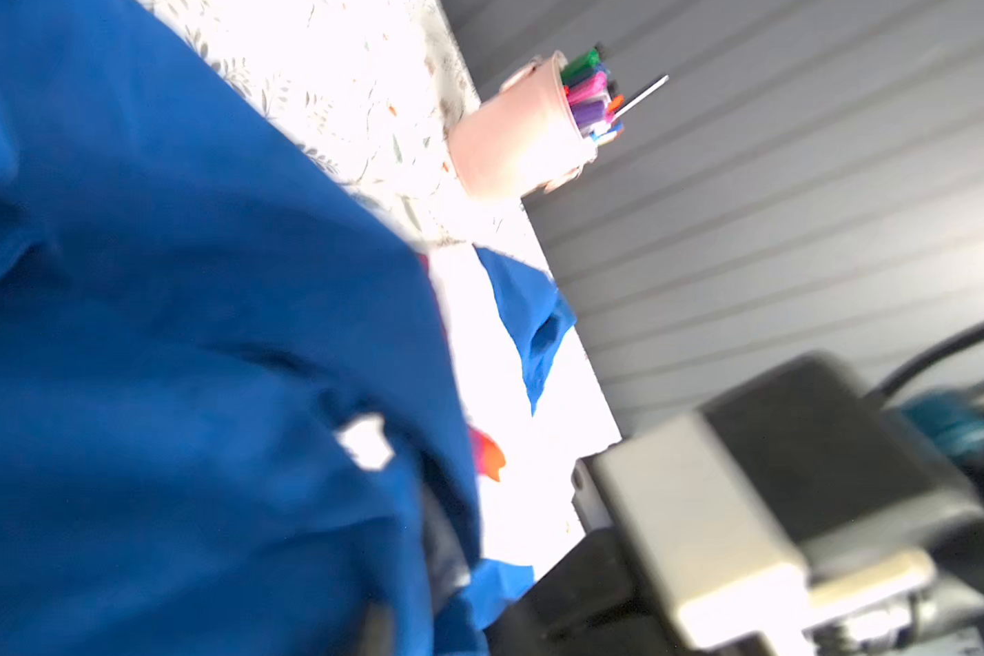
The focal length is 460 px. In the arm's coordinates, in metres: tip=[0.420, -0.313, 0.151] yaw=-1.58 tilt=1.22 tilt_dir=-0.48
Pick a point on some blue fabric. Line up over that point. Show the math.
Blue fabric: at (537, 315)
Spot straight below the gripper: (438, 621)
Error right in the picture ~ 0.239 m
Error up in the picture ~ 0.237 m
Picture right, in the arm's axes = (cos(yaw), sin(yaw)) = (cos(-1.58), sin(-1.58)) = (-0.009, -1.000)
Picture up, in the arm's axes = (-sin(yaw), cos(yaw)) = (1.000, -0.009)
Move = error right * picture right + error up * picture up = 0.239 * (-0.009, -1.000) + 0.237 * (1.000, -0.009) = (0.235, -0.241) m
Goal = tip + move = (0.420, -0.313) + (0.235, -0.241) = (0.655, -0.554) m
Distance to move = sqrt(0.235**2 + (-0.241)**2) = 0.337 m
Lined up before moving (within 0.02 m)? 0.337 >= 0.02, so no
